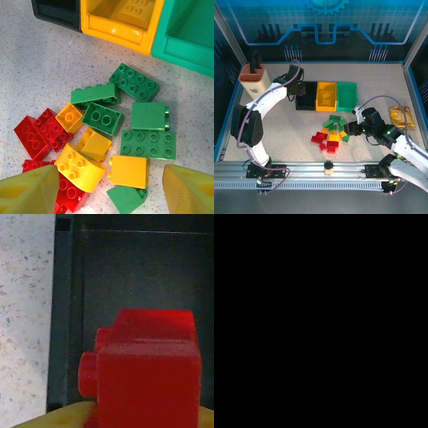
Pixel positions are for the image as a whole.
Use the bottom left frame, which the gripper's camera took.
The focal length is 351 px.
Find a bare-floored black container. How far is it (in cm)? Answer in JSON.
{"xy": [63, 279], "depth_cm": 17.0}
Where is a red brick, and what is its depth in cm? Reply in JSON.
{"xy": [148, 387], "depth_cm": 6.2}
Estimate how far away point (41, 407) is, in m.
0.235
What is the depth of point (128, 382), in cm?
6.2
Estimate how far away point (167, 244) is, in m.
0.257
